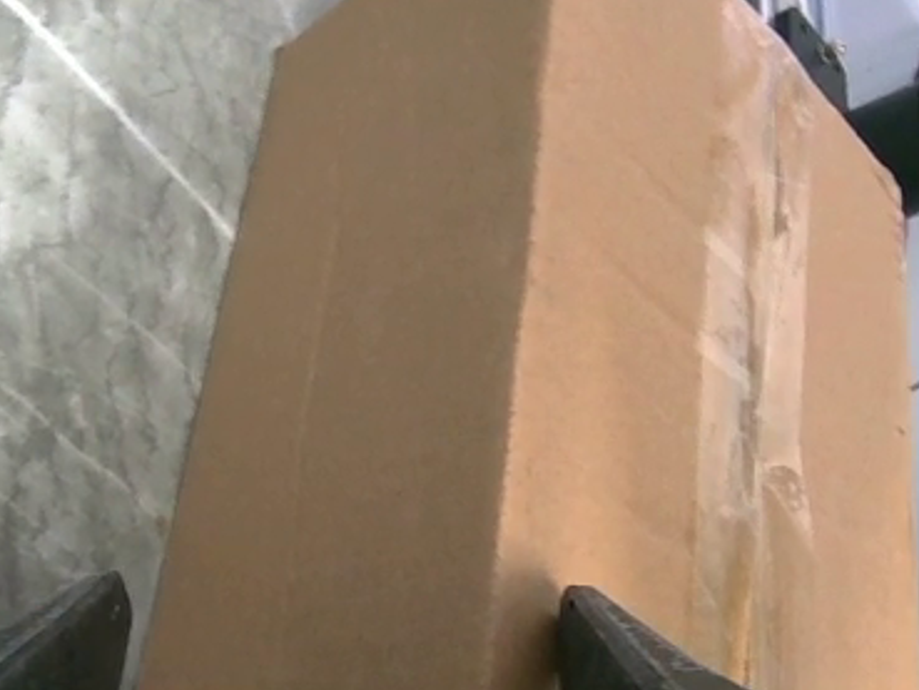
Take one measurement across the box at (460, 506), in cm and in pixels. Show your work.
Physical span ~ 18.4 cm
Endpoints: (192, 449), (917, 605)
Span in pixels = sqrt((917 - 192)**2 + (605 - 449)**2) = 742 px
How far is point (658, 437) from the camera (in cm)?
18.0
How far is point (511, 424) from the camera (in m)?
0.153
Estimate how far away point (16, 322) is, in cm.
20.9
